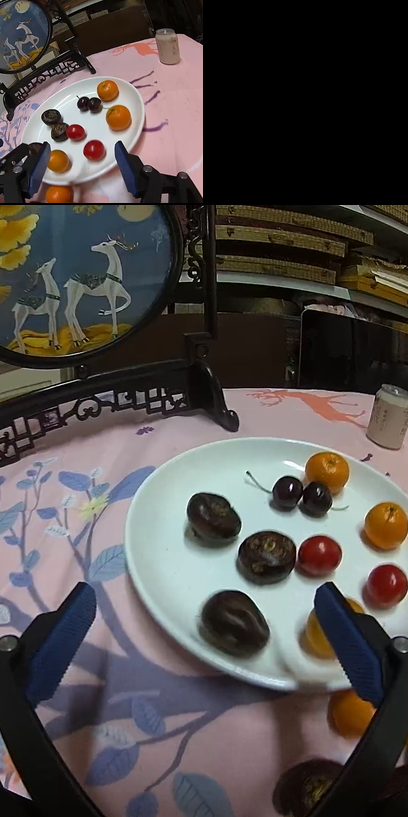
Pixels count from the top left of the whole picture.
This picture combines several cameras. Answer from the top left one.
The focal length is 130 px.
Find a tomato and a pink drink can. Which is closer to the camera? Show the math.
Tomato: at (94, 149), depth ≈ 17.2 cm
Pink drink can: at (167, 46), depth ≈ 24.2 cm
Depths: 17.2 < 24.2
Answer: tomato
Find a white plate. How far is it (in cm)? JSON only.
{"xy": [136, 108], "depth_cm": 20.6}
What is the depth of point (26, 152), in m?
0.17
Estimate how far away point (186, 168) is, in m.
0.11
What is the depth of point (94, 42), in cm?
102.3
